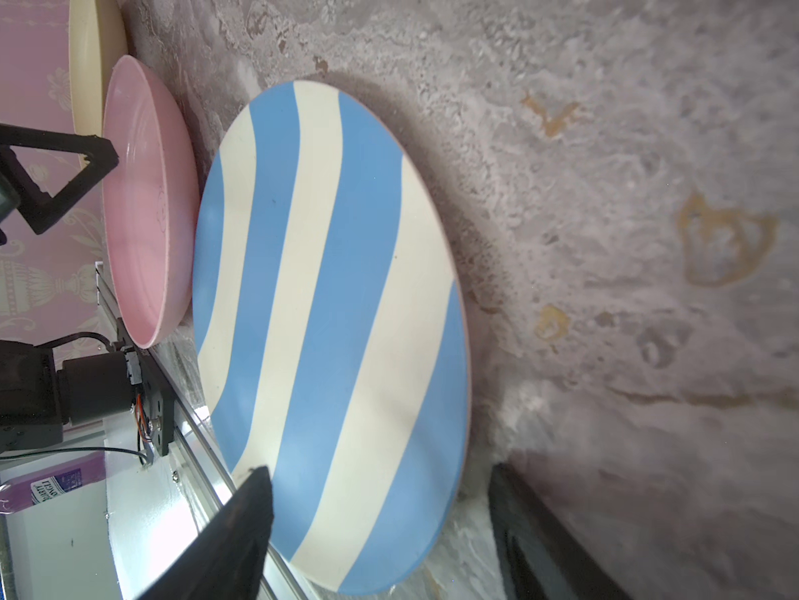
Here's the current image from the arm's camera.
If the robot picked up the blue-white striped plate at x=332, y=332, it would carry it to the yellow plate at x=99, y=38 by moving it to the left in the frame.
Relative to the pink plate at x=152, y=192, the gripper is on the right.
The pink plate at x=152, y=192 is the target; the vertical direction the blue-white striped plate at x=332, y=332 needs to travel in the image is up.
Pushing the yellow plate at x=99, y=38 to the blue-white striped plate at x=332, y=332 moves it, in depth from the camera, closer
